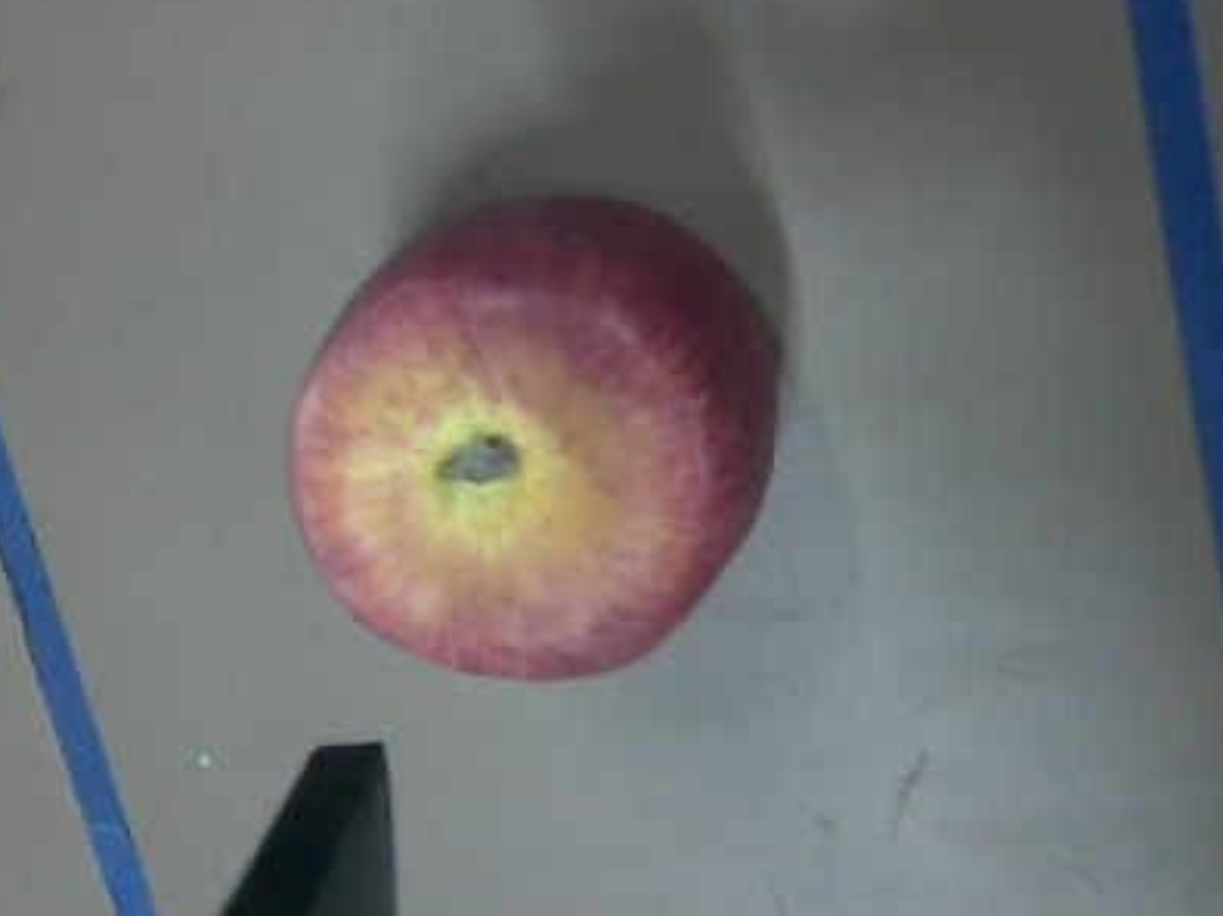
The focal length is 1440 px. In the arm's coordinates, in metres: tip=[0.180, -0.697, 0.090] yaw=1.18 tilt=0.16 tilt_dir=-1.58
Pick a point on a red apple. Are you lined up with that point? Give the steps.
Red apple: at (530, 450)
Going straight down, the gripper lands at: (864, 473)
Gap right in the picture ~ -0.044 m
Gap up in the picture ~ 0.023 m
Picture right, in the arm's axes = (cos(yaw), sin(yaw)) = (cos(1.18), sin(1.18)) = (0.381, 0.925)
Picture up, in the arm's axes = (-sin(yaw), cos(yaw)) = (-0.925, 0.381)
Move = gap right * picture right + gap up * picture up = -0.044 * (0.381, 0.925) + 0.023 * (-0.925, 0.381) = (-0.038, -0.032) m
Goal = tip + move = (0.180, -0.697) + (-0.038, -0.032) = (0.142, -0.729) m
Distance to move = sqrt((-0.038)**2 + (-0.032)**2) = 0.050 m
Lined up (within 0.02 m)? 0.050 >= 0.02, so no
